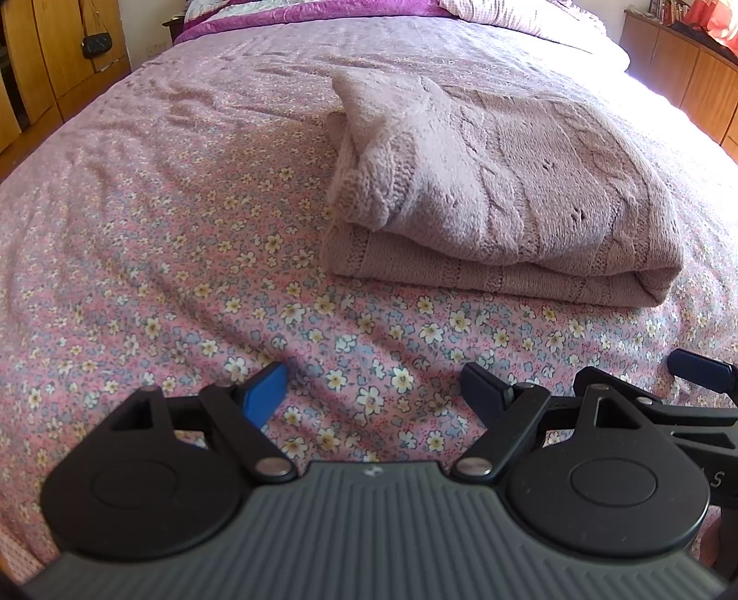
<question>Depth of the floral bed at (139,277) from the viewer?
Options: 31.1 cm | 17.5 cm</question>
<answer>17.5 cm</answer>
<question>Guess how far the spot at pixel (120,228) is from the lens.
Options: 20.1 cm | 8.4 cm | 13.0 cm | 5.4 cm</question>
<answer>20.1 cm</answer>
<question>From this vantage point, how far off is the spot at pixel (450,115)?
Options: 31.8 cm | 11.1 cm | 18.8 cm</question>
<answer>18.8 cm</answer>
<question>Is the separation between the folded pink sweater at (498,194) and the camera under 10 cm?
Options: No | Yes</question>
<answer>No</answer>
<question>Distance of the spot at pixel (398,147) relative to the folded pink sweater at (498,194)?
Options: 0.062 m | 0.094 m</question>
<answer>0.062 m</answer>
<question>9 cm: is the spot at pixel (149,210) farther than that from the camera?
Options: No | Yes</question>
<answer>Yes</answer>
